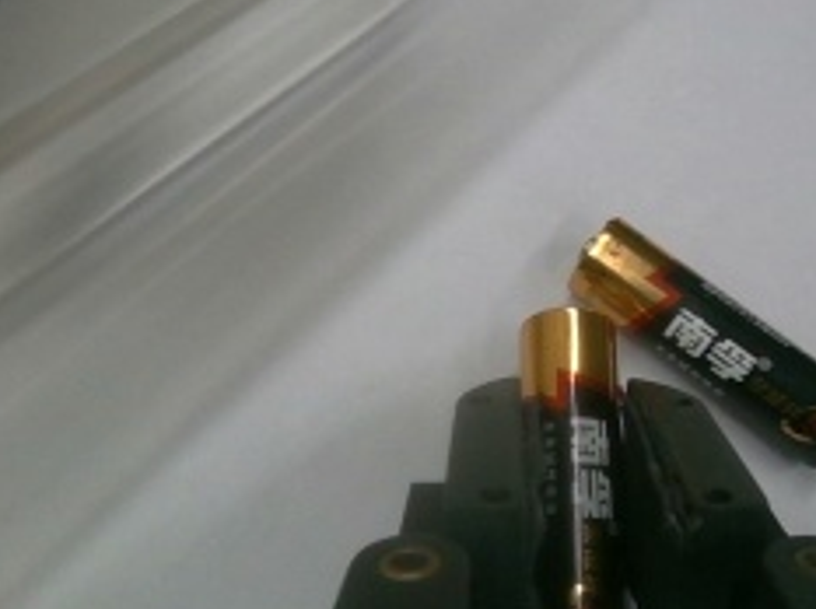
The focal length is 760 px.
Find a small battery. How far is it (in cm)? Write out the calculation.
Pixel: (803, 407)
Endpoints: (694, 375), (741, 310)
Span in the image = sqrt((741 - 694)**2 + (375 - 310)**2) = 80 px
Actual span ~ 1.2 cm
Depth = focal length * actual span / span in the image = 760 * 1.2 / 80 = 11.4 cm
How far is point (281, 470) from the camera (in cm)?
11.3
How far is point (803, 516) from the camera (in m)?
0.12
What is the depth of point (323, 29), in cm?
14.2
